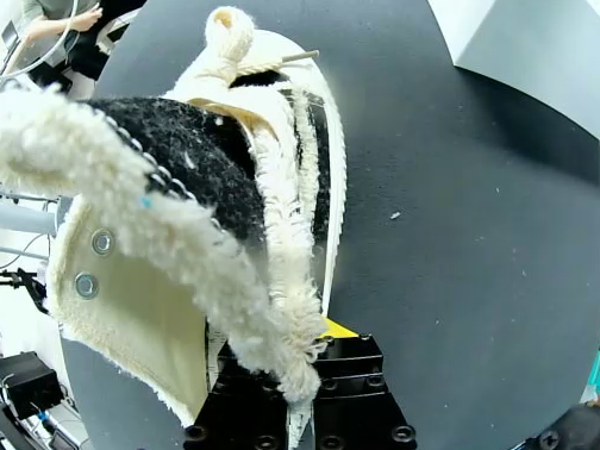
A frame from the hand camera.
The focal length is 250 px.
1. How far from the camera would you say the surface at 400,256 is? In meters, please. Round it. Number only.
0.14
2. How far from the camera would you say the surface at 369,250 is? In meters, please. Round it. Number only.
0.14
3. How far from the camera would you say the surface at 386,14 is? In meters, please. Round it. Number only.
0.16
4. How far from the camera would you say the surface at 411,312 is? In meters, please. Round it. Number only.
0.14
